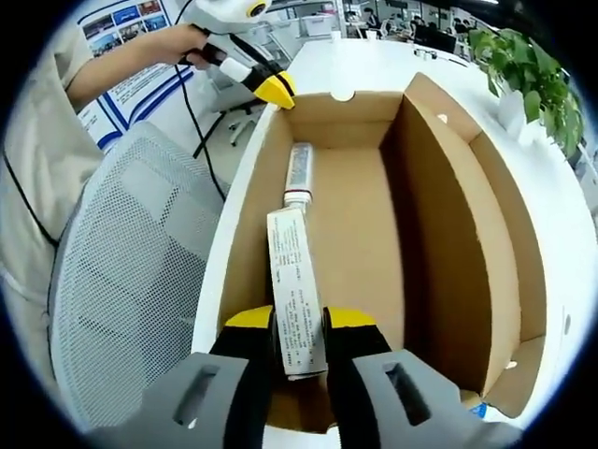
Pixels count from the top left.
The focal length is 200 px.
<question>What's the minimum gripper opening that fits around the long white printed pack at x=297, y=308?
(A) 4.5 centimeters (B) 8.0 centimeters (C) 2.6 centimeters</question>
<answer>(C) 2.6 centimeters</answer>
<question>What depth does the camera see the long white printed pack at x=297, y=308 at?
(A) 4.2 centimeters (B) 6.7 centimeters (C) 10.8 centimeters</question>
<answer>(C) 10.8 centimeters</answer>
